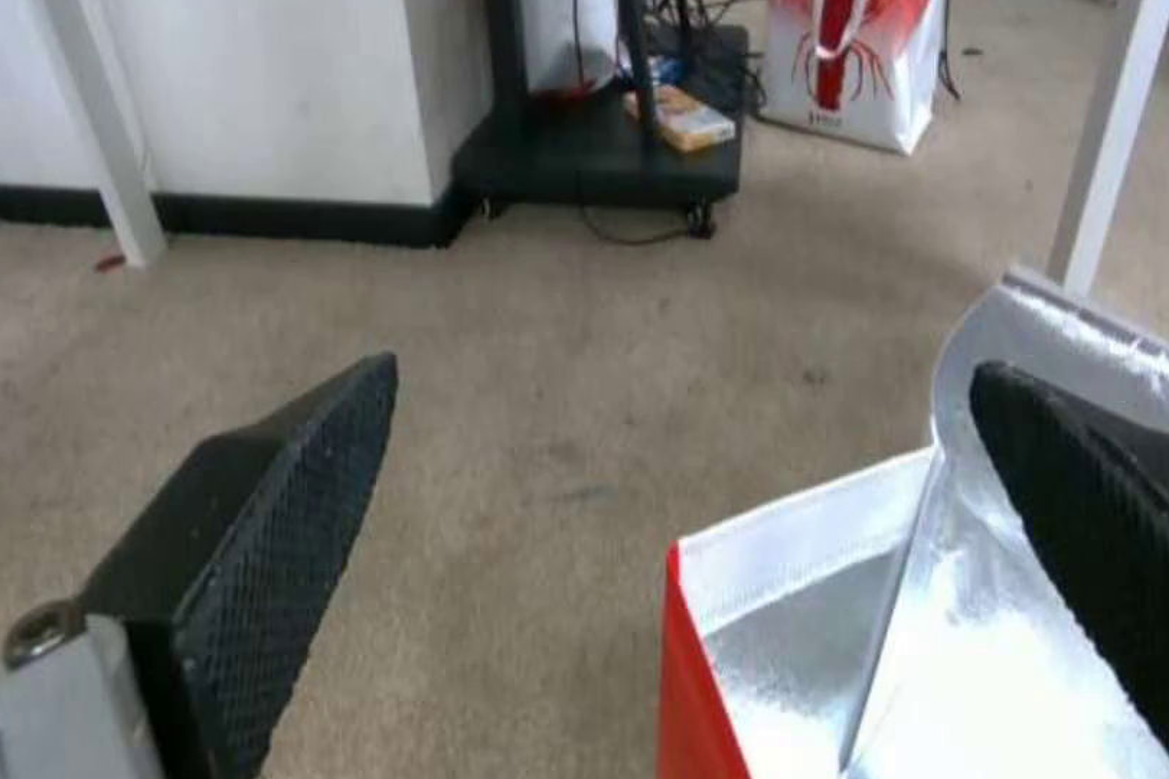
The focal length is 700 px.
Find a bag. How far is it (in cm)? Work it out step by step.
Pixel: (856, 6)
Opposite edges: (771, 4), (941, 22)
Span in pixels = √((941 − 771)² + (22 − 4)²) = 171 px
Actual span ≈ 28.3 cm
Depth = focal length × actual span ÷ span in pixels = 700 × 28.3 ÷ 171 = 115.8 cm
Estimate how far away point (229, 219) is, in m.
1.04
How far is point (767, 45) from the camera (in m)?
1.27
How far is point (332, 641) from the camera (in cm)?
53.0
